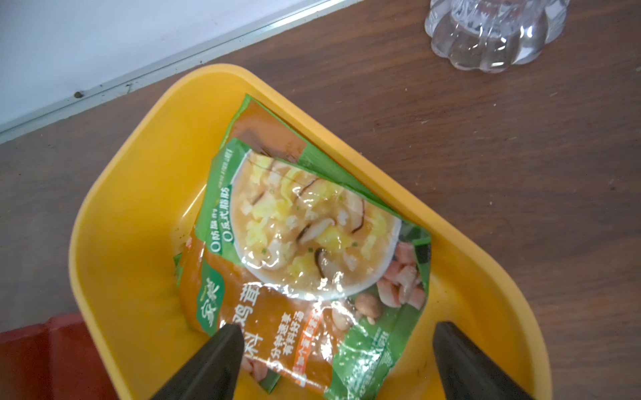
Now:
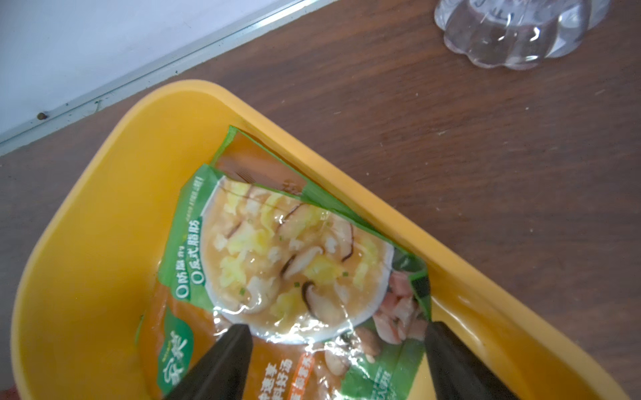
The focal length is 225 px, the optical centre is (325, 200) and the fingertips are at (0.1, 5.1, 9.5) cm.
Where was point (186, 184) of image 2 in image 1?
[218, 155]
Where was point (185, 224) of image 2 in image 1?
[218, 190]
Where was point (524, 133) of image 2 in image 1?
[491, 125]
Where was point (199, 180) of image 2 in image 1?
[229, 152]
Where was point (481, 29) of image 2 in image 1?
[460, 38]
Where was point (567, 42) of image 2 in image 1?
[530, 52]
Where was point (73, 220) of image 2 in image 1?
[113, 183]
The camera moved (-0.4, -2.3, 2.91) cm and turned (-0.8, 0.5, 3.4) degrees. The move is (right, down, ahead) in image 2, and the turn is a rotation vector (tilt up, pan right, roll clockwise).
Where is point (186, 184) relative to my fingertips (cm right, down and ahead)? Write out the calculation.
Match in image 1: (218, 155)
Lens distortion: small, but non-square pixels can throw off triangulation
Estimated depth: about 11.9 cm
Right of the camera = (x - centre x) * depth / focal length = (186 - 325) * 11.9 / 225 = -7.4 cm
Down from the camera = (y - centre y) * depth / focal length = (184 - 200) * 11.9 / 225 = -0.8 cm
From the fingertips = (right, down, depth) - fingertips = (-7.4, -0.8, 11.9) - (0.1, 5.1, 9.5) = (-7.5, -5.9, 2.4) cm
Is that point where the fingertips would close? no
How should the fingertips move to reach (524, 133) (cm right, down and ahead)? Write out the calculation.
Match in image 1: (491, 125)
Lens distortion: small
Without the rotation = (491, 125) rotated by (0.8, -0.5, -3.4) degrees = (484, 112)
Disparity in x = 484 - 524 = -40 px
Pixels from centre = 484 - 325 = 159 px
Depth = (focal length * move right - pixels from centre * move ahead) / disparity = (225 * (-0.4) - 159 * 2.91) / (-40) = (-90 - 462.69) / (-40) = -552.69 / (-40) = 13.8 cm
Right of the camera: about 12.2 cm
Down from the camera: about -3.8 cm
From the fingertips = (right, down, depth) - fingertips = (12.2, -3.8, 13.8) - (0.1, 5.1, 9.5) = (12.1, -8.9, 4.3) cm
Is that point where the fingertips would close? no
